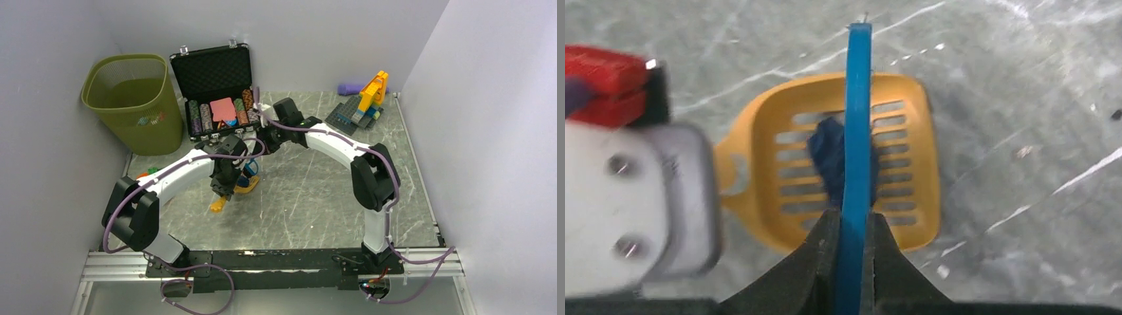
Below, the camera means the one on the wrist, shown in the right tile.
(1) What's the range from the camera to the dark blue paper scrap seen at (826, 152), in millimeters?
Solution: 280 mm
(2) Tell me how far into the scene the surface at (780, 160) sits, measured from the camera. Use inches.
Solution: 11.2 in
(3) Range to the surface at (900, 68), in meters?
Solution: 0.272 m
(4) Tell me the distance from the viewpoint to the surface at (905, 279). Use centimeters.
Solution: 8.8 cm
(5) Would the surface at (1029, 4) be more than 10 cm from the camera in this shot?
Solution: Yes
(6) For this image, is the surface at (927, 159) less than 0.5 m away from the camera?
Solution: Yes
